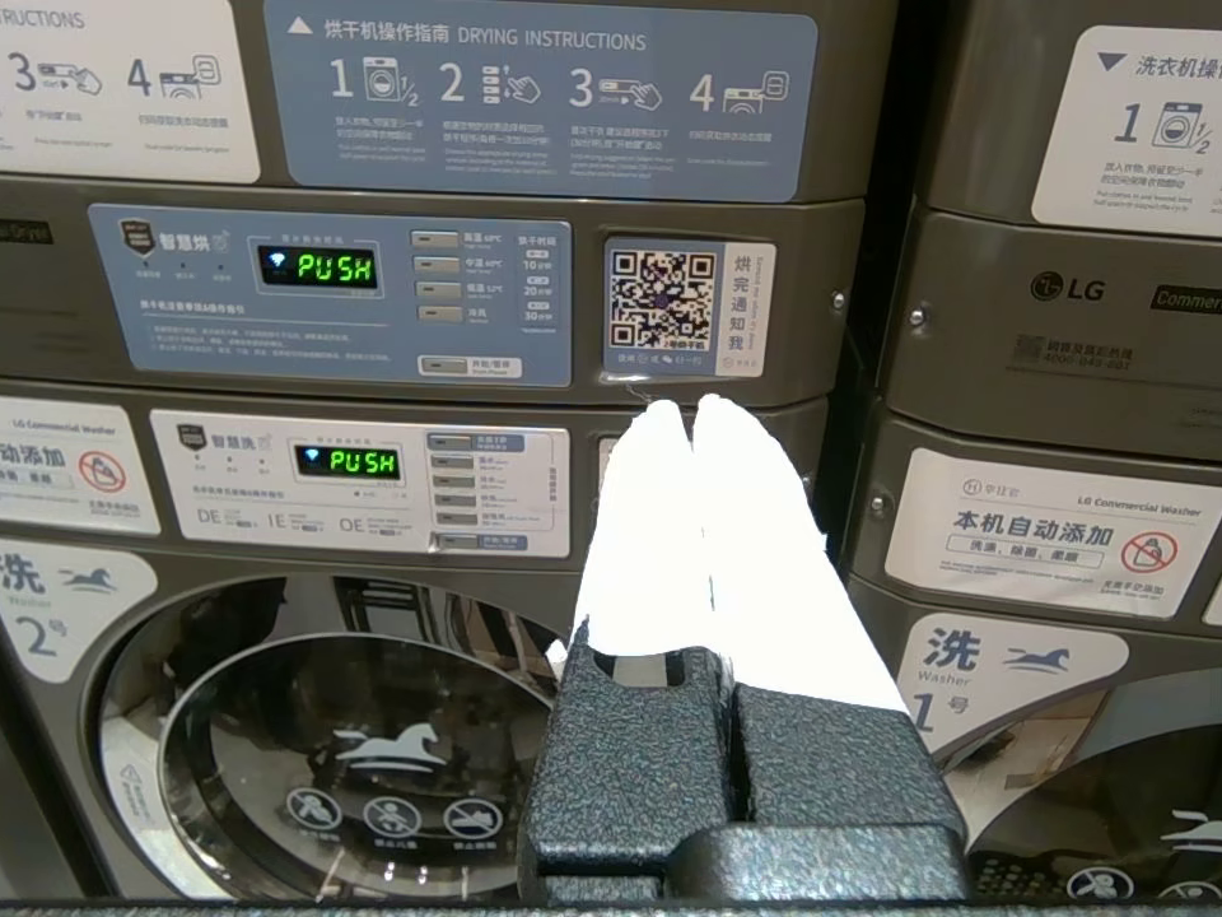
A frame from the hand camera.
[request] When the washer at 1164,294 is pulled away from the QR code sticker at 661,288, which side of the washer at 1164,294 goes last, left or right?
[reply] Left.
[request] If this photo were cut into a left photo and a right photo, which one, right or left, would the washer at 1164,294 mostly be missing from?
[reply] Left.
